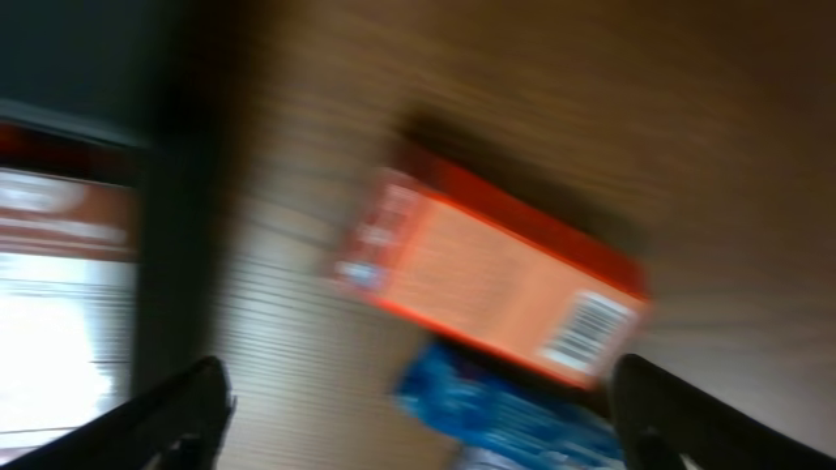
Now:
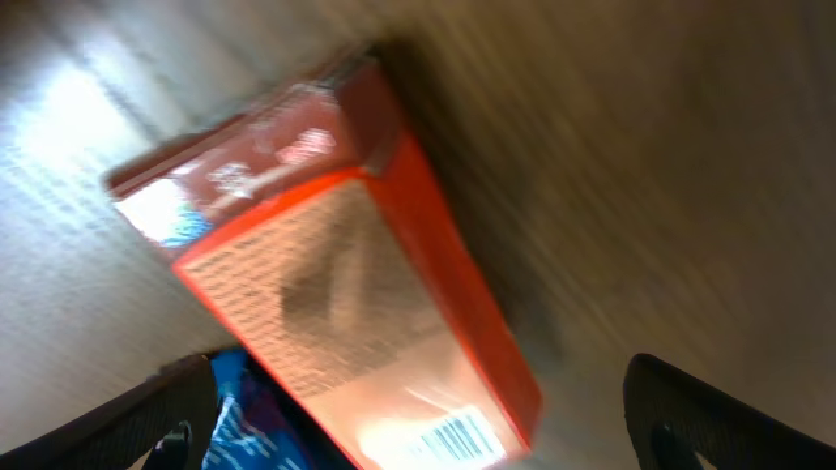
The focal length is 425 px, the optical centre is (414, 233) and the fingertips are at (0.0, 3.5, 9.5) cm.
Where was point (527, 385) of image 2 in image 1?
[623, 265]
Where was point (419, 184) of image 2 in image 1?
[464, 183]
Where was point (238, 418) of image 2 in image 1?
[457, 376]
